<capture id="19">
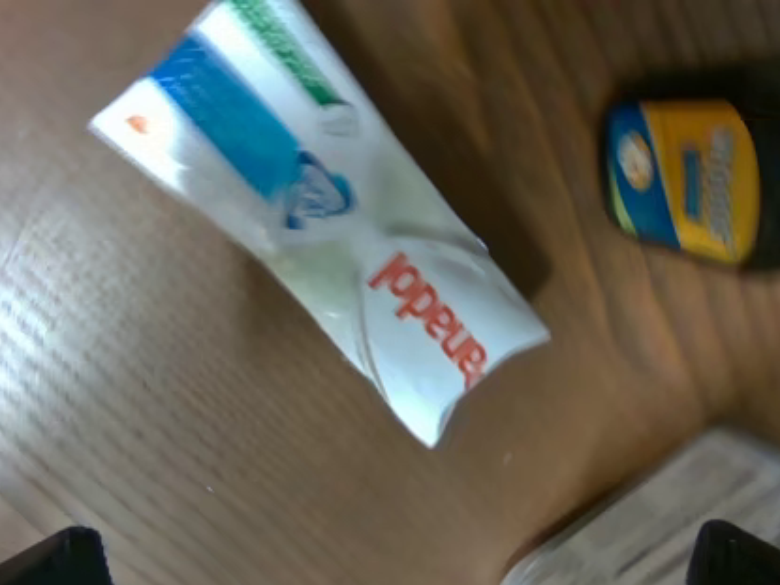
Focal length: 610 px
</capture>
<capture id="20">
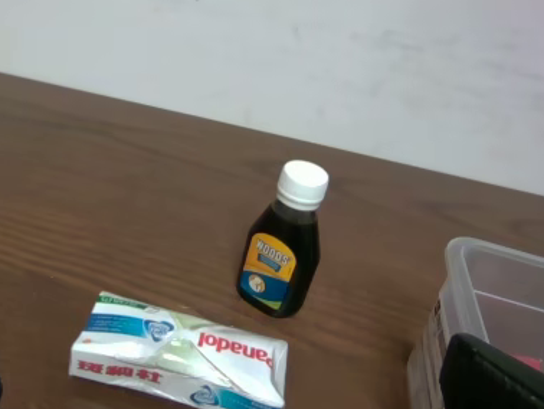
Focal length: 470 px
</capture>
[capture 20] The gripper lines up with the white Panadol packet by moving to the left.
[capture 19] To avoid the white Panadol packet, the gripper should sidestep right.
